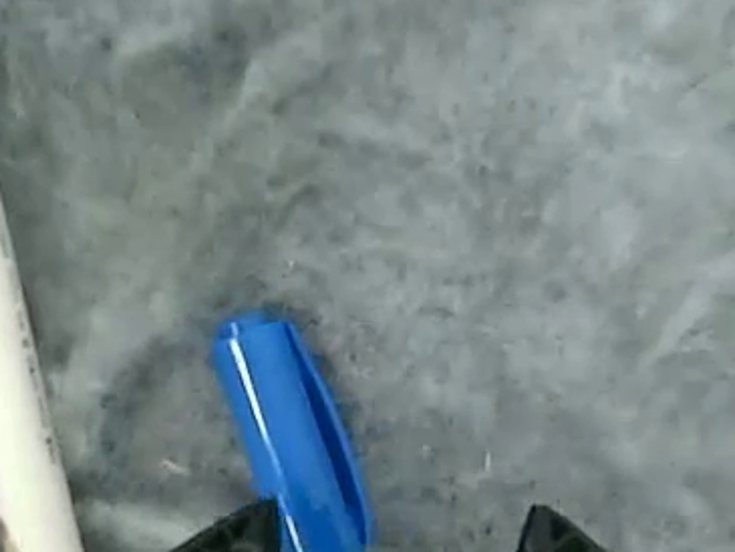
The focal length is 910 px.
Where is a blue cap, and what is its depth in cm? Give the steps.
Pixel: (305, 462)
Endpoints: (250, 464), (342, 427)
Apparent size = sqrt((342 - 250)^2 + (464 - 427)^2) = 99 px
Physical size: about 1.5 cm
Depth = focal length * physical size / apparent size = 910 * 1.5 / 99 = 13.8 cm
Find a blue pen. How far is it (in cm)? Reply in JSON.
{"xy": [276, 395], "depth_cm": 13.1}
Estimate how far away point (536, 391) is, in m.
0.139
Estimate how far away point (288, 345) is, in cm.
13.3
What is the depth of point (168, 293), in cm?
13.7
